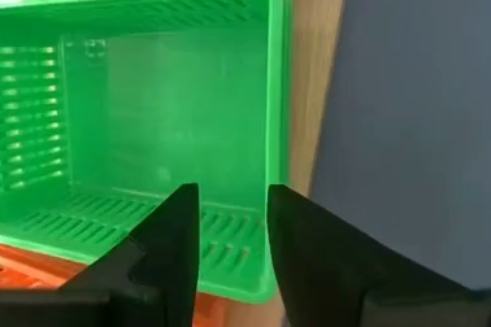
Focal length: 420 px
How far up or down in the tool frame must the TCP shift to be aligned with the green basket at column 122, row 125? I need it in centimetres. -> Down by 4.1 centimetres.
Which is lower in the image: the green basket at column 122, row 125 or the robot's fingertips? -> The robot's fingertips.
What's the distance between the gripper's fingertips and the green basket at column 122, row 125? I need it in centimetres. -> 19.0 centimetres.
